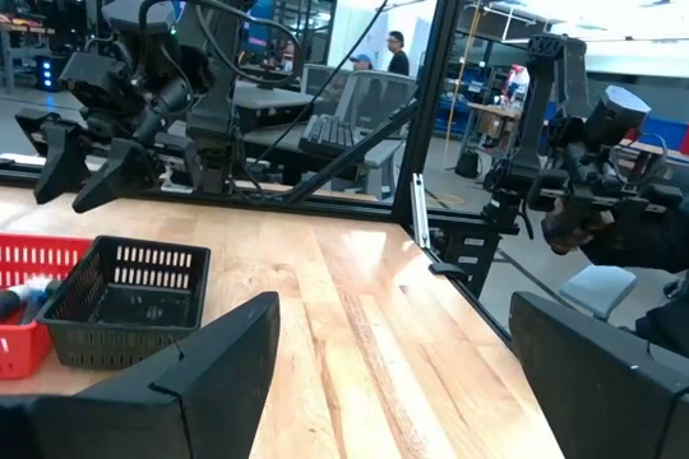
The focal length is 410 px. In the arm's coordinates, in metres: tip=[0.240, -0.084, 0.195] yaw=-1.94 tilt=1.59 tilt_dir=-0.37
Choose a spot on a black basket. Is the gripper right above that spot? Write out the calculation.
Black basket: pixel (121, 310)
Where the gripper would land: below the picture
Offset right in the picture ~ -0.210 m
Offset up in the picture ~ 0.261 m
Picture right, in the arm's axes = (cos(yaw), sin(yaw)) = (cos(-1.94), sin(-1.94)) = (-0.361, -0.933)
Picture up, in the arm's axes = (-sin(yaw), cos(yaw)) = (0.933, -0.361)
Move = offset right * picture right + offset up * picture up = -0.210 * (-0.361, -0.933) + 0.261 * (0.933, -0.361) = (0.319, 0.102) m
Target = tip + move = (0.240, -0.084) + (0.319, 0.102) = (0.559, 0.018) m
Distance to move = sqrt(0.319**2 + 0.102**2) = 0.335 m
Lined up (within 0.02 m)? 0.335 >= 0.02, so no
